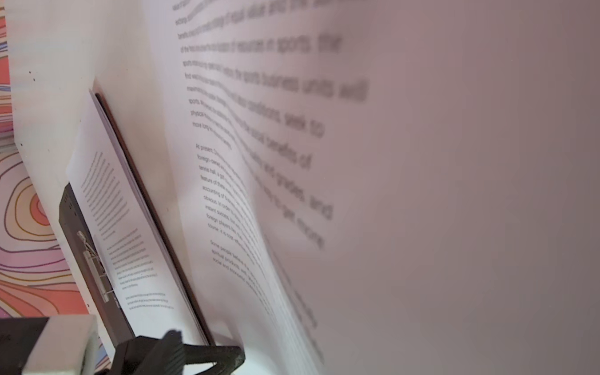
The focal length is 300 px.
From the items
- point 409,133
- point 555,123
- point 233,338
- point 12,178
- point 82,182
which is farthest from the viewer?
point 12,178

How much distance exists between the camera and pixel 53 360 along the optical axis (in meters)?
0.116

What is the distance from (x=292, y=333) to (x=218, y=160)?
0.335 ft

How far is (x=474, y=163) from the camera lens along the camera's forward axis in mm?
92

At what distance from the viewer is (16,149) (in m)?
0.698

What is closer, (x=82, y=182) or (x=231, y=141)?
(x=231, y=141)

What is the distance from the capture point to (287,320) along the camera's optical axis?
6.79 inches

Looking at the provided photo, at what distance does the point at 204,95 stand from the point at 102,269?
39.0cm

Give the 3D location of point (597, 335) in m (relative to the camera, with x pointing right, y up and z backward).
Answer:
(0.076, -0.036, -0.090)

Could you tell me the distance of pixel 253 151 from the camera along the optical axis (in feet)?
0.475

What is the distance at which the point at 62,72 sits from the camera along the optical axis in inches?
11.17

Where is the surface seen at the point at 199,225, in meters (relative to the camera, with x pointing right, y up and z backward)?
(-0.071, -0.025, -0.203)

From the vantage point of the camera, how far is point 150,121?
0.655 ft

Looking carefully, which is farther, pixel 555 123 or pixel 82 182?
pixel 82 182

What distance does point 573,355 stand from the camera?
94 millimetres

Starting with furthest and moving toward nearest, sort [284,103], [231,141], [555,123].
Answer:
[231,141]
[284,103]
[555,123]

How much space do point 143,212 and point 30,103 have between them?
36.0cm

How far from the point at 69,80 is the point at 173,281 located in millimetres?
224

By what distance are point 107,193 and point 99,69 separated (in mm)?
133

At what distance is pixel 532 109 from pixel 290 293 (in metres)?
0.126

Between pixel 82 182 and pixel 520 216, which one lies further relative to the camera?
pixel 82 182

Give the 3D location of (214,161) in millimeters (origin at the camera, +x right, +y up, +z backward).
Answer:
(-50, 14, -168)

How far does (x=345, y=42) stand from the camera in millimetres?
102
